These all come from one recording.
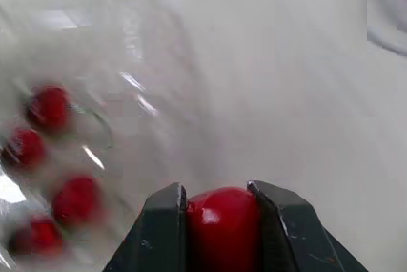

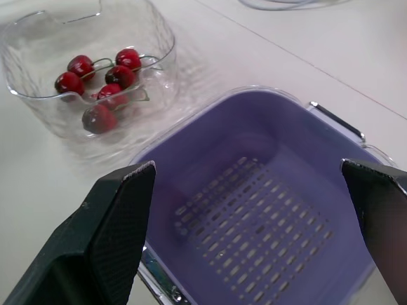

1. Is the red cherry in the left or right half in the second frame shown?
left
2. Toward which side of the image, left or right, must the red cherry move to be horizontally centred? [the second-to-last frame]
right
